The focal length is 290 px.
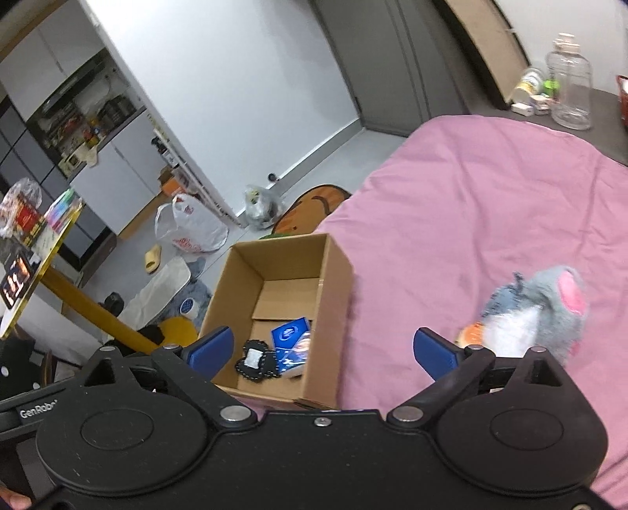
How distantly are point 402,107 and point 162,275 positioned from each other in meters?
1.557

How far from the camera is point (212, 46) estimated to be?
0.931 m

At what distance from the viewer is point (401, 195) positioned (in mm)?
473

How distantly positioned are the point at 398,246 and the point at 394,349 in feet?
0.511

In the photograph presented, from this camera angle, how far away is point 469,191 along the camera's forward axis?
1.338 feet

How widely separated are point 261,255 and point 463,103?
599mm

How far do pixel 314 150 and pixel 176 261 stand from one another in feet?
3.171

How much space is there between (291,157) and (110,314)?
1.123 metres

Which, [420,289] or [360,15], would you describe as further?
[360,15]

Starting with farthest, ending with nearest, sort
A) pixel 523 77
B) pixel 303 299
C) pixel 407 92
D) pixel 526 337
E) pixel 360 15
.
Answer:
pixel 407 92
pixel 360 15
pixel 523 77
pixel 303 299
pixel 526 337

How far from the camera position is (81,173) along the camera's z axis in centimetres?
160.1

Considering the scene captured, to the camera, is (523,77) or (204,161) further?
(204,161)

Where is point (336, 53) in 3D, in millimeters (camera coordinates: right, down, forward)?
(69, -1091, 1282)

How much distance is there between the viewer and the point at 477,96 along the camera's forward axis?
0.588 m

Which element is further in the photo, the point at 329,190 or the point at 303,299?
the point at 329,190

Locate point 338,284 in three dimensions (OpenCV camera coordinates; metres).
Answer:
(0.018, 0.029, 0.345)

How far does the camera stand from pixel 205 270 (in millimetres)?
1340

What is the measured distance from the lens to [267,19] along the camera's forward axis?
99.5 cm

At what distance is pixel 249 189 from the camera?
1.233 m

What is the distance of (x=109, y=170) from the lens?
175.6 cm

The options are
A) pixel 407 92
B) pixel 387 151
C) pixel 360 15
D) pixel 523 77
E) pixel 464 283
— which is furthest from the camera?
pixel 387 151

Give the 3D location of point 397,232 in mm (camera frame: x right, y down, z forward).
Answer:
(111, -41, 434)

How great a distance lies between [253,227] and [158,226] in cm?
48.3
